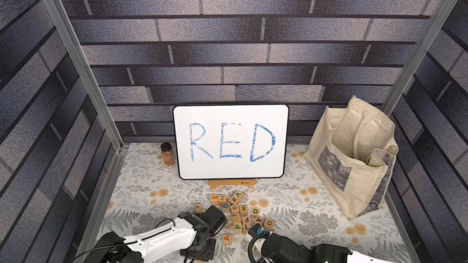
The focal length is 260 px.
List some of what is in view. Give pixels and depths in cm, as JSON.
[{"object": "wooden whiteboard stand", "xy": [213, 183], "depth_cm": 104.3}, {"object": "whiteboard with RED writing", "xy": [213, 141], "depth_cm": 97.9}, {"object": "small brown spice jar", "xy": [167, 154], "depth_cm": 110.3}, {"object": "beige canvas tote bag", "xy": [352, 148], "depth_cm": 105.5}]
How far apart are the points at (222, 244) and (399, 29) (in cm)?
95.2
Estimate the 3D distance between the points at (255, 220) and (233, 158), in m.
0.245
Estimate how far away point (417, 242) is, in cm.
93.8
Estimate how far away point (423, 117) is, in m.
0.914
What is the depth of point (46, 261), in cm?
78.9
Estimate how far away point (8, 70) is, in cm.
64.5
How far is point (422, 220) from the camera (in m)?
0.910
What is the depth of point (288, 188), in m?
1.076
